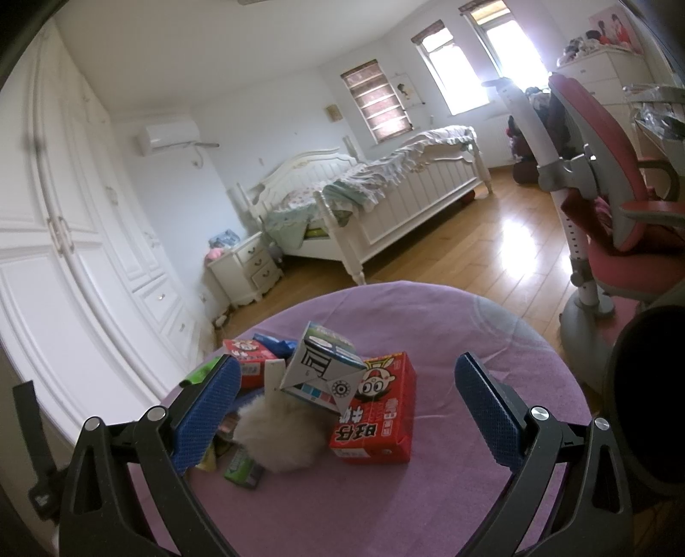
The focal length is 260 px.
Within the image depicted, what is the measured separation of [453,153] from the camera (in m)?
2.079

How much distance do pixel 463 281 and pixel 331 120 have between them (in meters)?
3.617

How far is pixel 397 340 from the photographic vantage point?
0.266 m

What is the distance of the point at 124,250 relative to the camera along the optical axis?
41.64 inches

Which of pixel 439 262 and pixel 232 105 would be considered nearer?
pixel 439 262

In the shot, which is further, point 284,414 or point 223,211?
point 223,211

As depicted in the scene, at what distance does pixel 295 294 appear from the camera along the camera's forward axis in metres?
2.299

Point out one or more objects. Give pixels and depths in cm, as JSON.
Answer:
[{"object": "red milk carton", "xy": [377, 411], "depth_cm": 16.9}, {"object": "grey fur pompom", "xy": [278, 436], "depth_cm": 17.0}, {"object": "white-and-blue box", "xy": [321, 368], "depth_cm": 17.1}, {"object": "purple-covered table", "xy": [471, 325], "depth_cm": 22.5}]

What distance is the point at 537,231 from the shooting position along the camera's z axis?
1356mm

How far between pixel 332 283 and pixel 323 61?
3.815 m

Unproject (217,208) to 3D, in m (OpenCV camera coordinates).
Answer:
(-1.593, -0.973, 2.951)

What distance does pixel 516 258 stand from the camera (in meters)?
1.257

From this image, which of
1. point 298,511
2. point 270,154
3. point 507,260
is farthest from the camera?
point 270,154

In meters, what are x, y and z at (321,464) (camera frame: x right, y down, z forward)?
(-0.018, 0.139, 0.174)

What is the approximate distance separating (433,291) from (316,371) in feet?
0.622

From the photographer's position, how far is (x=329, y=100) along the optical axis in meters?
3.576

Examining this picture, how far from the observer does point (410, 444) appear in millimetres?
156

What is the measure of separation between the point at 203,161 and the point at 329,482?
3710mm
